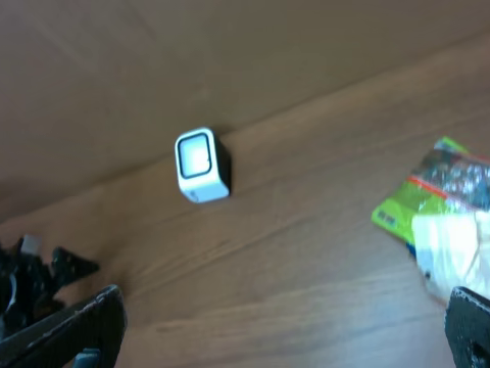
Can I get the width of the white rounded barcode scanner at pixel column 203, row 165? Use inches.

4.2 in

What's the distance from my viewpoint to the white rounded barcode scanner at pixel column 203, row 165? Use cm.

63.6 cm

